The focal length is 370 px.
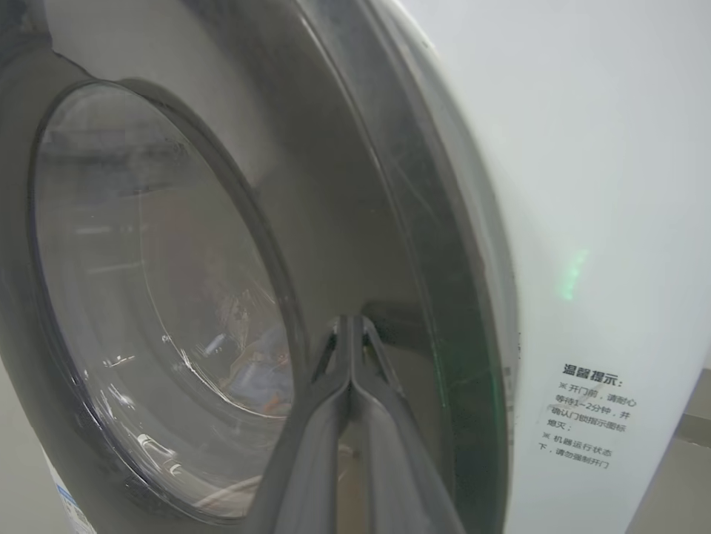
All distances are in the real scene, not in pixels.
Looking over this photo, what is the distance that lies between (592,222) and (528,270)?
2.4cm

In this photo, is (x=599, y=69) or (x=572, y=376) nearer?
(x=599, y=69)

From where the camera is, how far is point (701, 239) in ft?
0.341

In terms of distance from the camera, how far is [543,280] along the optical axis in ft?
0.402

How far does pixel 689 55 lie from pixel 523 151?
0.152 ft

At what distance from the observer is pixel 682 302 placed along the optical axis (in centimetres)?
10.9

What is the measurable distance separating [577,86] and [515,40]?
23mm

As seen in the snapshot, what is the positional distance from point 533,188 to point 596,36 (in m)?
0.045

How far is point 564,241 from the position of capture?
0.118 meters

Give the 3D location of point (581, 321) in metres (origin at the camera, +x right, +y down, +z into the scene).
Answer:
(0.074, 0.018, 0.121)

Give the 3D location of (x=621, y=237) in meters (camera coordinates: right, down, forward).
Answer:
(0.081, -0.009, 0.111)

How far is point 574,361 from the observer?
125mm

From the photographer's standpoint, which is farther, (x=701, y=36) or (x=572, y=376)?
(x=572, y=376)

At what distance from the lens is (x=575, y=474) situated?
133 millimetres

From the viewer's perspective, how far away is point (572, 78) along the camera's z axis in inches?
4.20

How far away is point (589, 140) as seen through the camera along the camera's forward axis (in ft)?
0.357

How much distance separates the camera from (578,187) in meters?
0.113

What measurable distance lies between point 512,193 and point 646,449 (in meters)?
0.097

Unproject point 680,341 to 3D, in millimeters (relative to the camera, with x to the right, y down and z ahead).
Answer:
(100, 23, 112)
